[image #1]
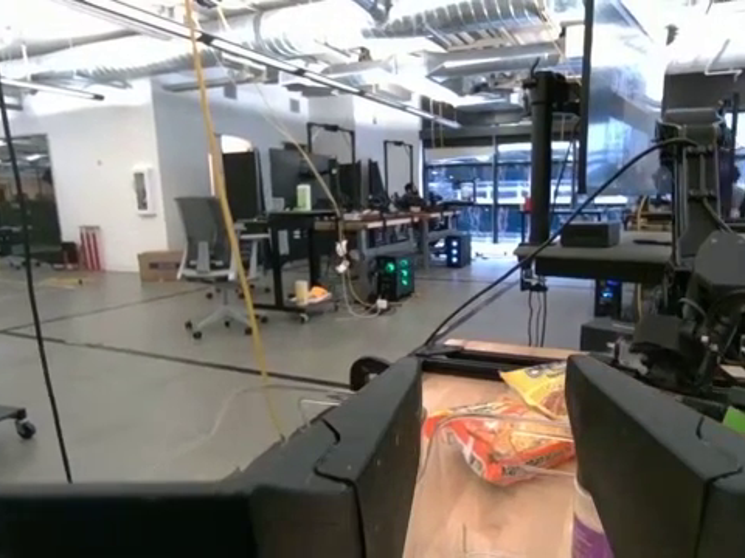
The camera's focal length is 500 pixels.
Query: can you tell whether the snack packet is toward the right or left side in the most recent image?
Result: right
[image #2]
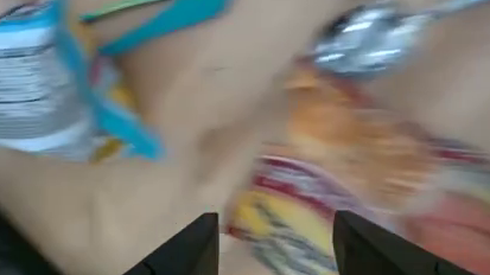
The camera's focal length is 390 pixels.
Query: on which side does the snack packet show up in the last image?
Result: left
